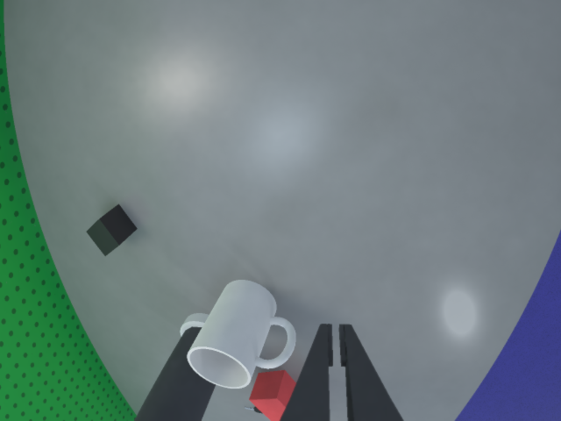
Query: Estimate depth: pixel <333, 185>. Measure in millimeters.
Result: 326
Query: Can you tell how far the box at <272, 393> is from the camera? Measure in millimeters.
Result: 449
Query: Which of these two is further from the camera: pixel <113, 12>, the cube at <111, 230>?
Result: cube at <111, 230>
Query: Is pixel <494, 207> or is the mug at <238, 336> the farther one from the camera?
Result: mug at <238, 336>
